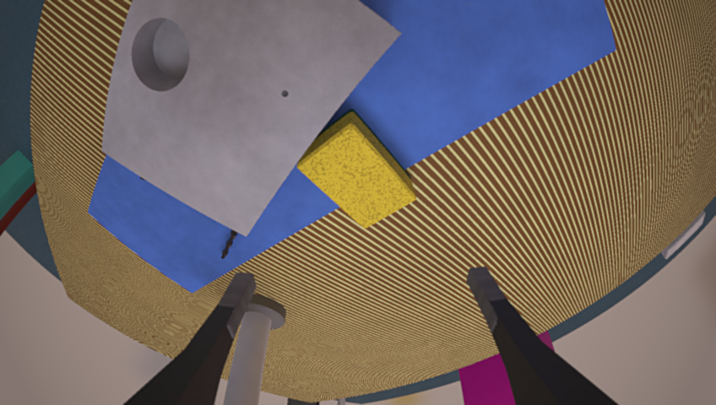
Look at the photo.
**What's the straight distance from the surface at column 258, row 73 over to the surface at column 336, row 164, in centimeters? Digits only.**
8.9

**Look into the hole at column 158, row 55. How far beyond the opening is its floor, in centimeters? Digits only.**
2.6

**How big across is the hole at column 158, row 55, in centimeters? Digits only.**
5.0

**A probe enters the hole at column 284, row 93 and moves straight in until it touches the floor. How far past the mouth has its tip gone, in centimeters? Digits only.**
0.4

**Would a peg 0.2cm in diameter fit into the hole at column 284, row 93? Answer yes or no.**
yes

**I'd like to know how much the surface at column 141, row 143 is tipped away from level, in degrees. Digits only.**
0

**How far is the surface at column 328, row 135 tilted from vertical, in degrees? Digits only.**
1

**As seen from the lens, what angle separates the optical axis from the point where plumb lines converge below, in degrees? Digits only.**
39

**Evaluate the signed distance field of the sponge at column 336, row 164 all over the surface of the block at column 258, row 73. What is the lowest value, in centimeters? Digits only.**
0.4

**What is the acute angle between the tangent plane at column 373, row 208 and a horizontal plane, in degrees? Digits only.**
0

